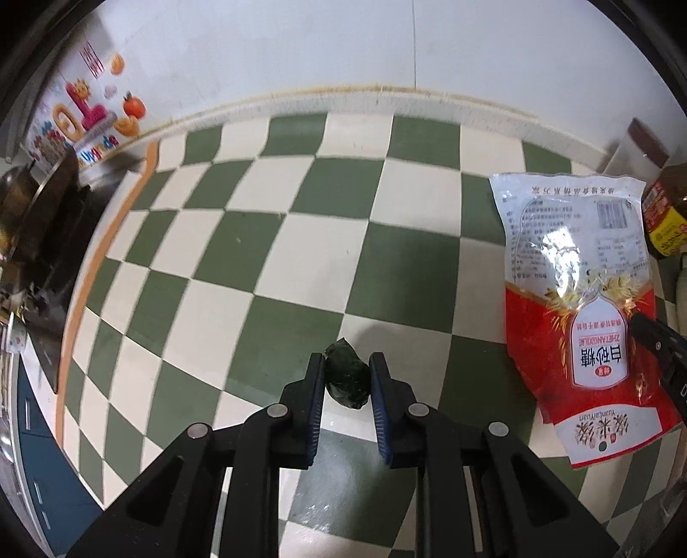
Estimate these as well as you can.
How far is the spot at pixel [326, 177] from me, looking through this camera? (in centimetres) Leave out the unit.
24.2
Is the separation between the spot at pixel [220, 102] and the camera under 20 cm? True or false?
false
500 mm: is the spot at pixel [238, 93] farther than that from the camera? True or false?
false
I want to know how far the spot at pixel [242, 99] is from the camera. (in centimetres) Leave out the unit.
27.2
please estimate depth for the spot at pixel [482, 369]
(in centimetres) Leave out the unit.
15.7
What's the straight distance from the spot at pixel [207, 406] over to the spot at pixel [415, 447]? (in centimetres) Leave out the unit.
17.3
